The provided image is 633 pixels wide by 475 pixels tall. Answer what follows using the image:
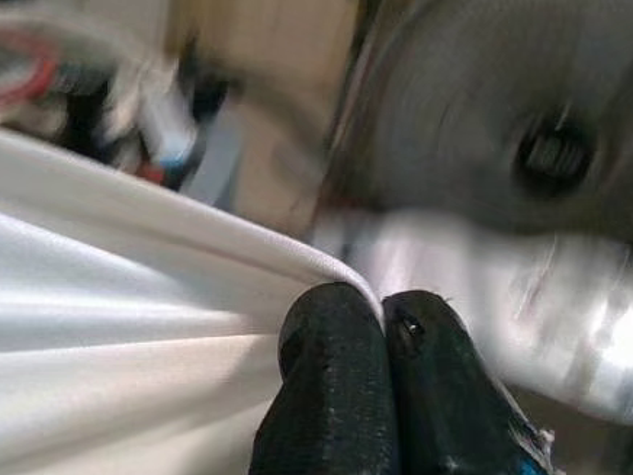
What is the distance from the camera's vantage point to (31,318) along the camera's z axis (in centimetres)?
9.6

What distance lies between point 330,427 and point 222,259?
0.049 m

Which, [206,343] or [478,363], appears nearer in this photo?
[478,363]

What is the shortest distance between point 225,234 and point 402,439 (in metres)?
0.051

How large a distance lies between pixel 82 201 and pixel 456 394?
73 mm

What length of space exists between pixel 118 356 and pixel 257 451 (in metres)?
0.041

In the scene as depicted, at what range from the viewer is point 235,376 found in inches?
4.17

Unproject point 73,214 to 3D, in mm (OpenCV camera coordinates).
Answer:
(-43, -4, 104)

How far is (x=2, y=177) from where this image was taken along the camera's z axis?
103 mm

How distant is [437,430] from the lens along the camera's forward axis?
0.061 m

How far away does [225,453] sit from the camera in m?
0.100

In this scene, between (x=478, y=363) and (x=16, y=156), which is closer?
(x=478, y=363)

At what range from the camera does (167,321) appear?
0.103 metres

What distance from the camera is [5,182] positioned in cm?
10.3

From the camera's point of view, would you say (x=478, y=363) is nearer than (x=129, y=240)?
Yes

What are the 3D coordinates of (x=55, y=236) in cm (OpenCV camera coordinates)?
(-4.4, 0.0, 10.0)

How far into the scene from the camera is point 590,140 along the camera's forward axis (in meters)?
0.497

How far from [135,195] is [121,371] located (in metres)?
0.030

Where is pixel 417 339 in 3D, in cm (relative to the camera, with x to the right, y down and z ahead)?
(1.3, 1.3, 7.6)

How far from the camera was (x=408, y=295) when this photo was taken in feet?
0.287
